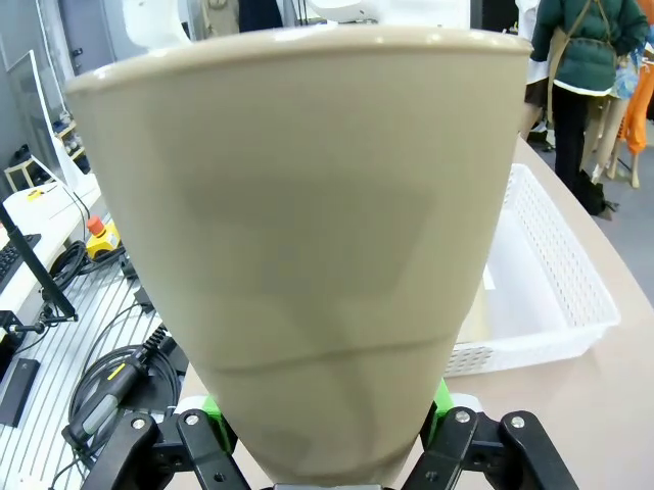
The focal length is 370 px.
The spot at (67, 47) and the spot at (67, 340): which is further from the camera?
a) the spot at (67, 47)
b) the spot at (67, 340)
a) the spot at (67, 47)
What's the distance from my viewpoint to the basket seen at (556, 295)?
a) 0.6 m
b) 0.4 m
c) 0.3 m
b) 0.4 m
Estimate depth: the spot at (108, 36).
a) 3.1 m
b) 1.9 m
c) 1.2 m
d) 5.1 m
a) 3.1 m
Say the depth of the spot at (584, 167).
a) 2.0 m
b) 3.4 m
a) 2.0 m
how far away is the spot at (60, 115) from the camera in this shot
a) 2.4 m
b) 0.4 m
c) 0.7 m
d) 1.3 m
a) 2.4 m
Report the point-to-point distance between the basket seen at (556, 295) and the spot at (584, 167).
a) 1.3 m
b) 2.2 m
b) 2.2 m
